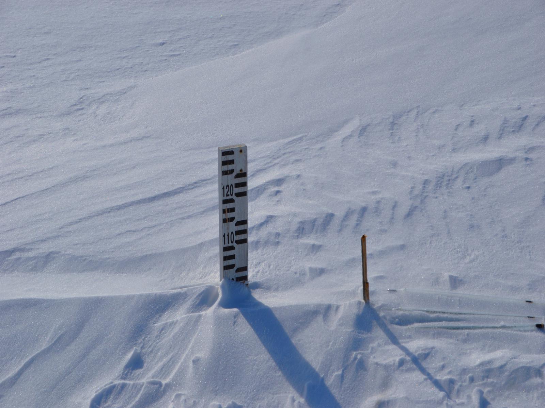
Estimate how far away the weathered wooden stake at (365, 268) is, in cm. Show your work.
Edges: (363, 234), (366, 302)
True size ≈ 36.5 cm
Size in pixels = √((366 - 363)² + (302 - 234)²) = 68 px
Focal length ≈ 540 px
Depth = focal length · true size / size in pixels = 540 · 36.5 / 68 = 289.9 cm
